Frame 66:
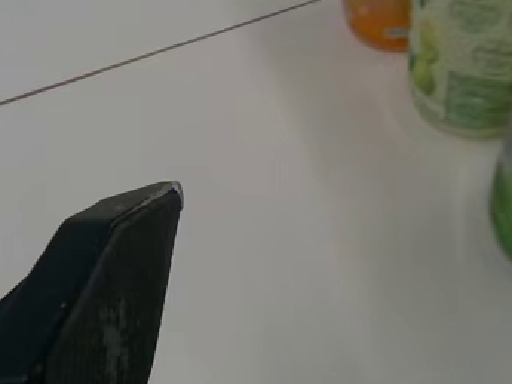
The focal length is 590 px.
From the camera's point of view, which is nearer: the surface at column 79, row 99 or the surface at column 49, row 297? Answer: the surface at column 49, row 297
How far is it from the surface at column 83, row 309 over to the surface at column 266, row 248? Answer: about 0.182 meters
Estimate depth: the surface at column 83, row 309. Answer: about 0.068 meters
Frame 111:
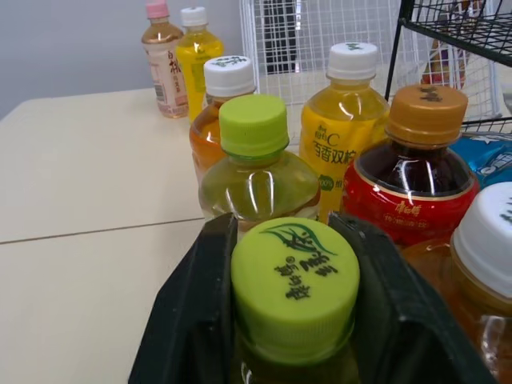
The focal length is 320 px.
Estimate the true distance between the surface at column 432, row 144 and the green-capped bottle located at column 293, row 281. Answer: about 0.097 meters
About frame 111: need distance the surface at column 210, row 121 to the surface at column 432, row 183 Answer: about 0.130 meters
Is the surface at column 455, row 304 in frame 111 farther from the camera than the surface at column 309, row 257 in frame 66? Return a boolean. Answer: false
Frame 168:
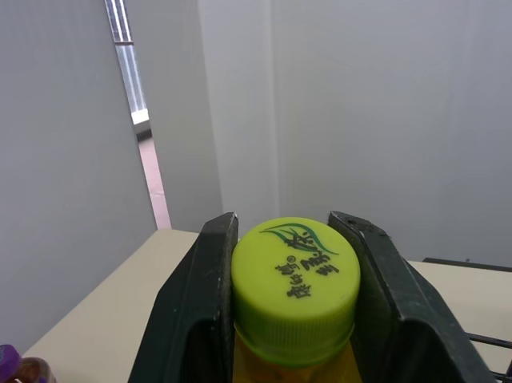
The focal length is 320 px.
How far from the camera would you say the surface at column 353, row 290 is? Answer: about 0.067 meters
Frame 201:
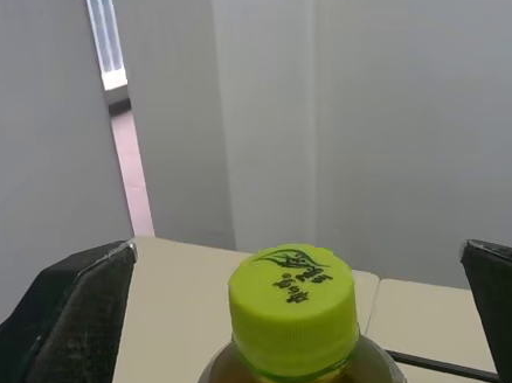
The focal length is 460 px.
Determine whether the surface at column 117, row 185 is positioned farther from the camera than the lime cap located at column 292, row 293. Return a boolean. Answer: true
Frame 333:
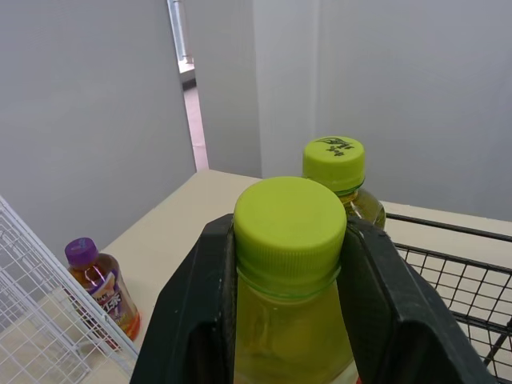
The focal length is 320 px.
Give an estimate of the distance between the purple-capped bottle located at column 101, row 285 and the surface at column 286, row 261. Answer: about 0.334 meters
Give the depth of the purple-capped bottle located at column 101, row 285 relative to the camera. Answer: about 0.343 meters
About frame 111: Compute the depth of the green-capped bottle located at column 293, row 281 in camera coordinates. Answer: about 0.068 meters
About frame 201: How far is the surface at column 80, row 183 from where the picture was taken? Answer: about 0.815 meters
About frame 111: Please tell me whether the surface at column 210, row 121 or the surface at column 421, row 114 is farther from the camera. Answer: the surface at column 210, row 121
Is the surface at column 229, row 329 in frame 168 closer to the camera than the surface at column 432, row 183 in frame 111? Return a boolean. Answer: true
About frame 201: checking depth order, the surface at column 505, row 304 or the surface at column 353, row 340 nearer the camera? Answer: the surface at column 505, row 304
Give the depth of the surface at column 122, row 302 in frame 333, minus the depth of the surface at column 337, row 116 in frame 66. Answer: 0.094 meters
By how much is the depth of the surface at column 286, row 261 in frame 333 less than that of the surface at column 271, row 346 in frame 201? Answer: 0.021 meters
